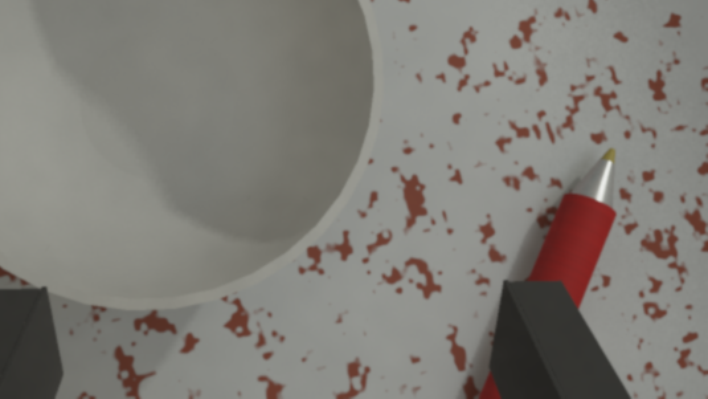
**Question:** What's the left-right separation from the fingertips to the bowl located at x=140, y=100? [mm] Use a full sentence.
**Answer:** Laterally, the bowl located at x=140, y=100 lies away from the gripper tips by 46 millimetres to the left.

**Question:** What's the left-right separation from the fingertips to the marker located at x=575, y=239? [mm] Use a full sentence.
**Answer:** Laterally, the marker located at x=575, y=239 lies away from the gripper tips by 104 millimetres to the right.

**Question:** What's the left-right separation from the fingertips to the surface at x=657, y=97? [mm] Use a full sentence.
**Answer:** Laterally, the surface at x=657, y=97 lies away from the gripper tips by 150 millimetres to the right.

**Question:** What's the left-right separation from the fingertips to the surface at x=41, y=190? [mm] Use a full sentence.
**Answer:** Laterally, the surface at x=41, y=190 lies away from the gripper tips by 74 millimetres to the left.

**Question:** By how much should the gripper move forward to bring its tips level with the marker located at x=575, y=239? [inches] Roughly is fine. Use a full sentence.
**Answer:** In the pointing direction, the distance still to close between the jaws and the marker located at x=575, y=239 is 5 inches.

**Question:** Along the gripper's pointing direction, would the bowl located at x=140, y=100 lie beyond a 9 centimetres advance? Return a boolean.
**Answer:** True

